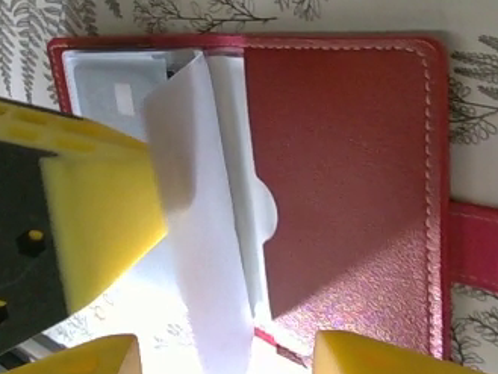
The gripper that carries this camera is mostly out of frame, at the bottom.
Question: Along the gripper's forward direction, how far do the fingertips have left to the red cover at (345, 182), in centimeters? A rough figure will do. Leave out the unit.
Answer: 6

Question: Is the red cover at (345, 182) leftward or rightward of the gripper?
Answer: right

